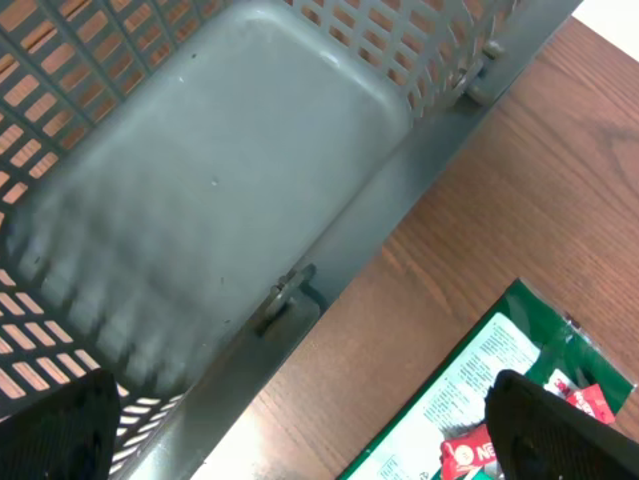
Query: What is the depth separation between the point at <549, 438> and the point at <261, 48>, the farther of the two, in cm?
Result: About 37.6 cm.
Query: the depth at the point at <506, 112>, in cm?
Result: About 46.2 cm.
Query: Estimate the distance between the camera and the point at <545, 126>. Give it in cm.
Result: About 46.1 cm.
